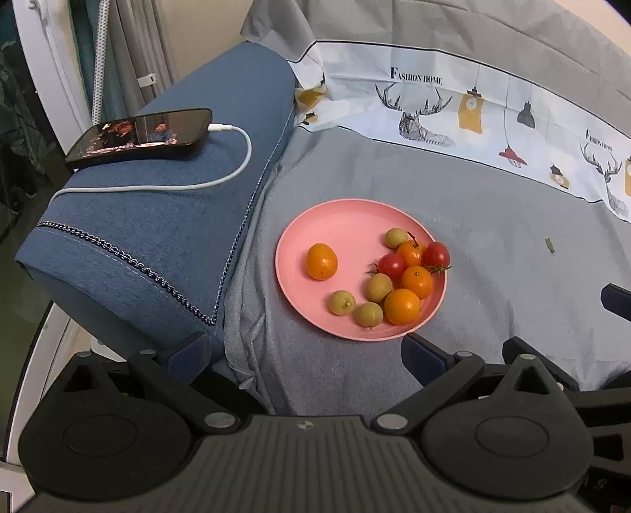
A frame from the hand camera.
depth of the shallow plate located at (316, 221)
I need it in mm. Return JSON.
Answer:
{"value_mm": 373}
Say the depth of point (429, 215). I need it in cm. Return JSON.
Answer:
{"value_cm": 40.5}
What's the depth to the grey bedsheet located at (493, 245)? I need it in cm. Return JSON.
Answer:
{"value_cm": 36.9}
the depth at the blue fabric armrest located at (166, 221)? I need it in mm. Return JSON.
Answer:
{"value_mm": 213}
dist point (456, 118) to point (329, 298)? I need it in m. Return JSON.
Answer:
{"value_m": 0.554}
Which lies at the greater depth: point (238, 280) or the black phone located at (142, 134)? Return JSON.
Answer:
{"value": "point (238, 280)"}
